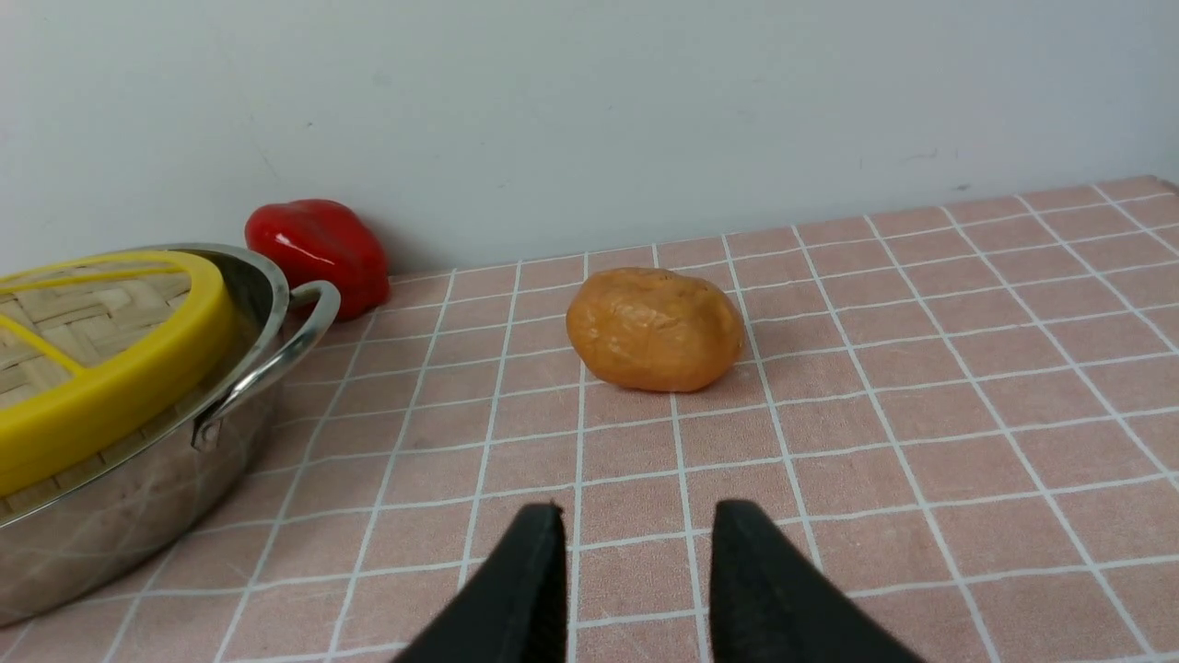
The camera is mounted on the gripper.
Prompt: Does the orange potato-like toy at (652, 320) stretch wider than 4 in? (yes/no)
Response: no

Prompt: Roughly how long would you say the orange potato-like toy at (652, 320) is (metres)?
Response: Approximately 0.093 m.

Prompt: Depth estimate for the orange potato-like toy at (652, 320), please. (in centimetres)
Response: I'd estimate 40.9 cm.

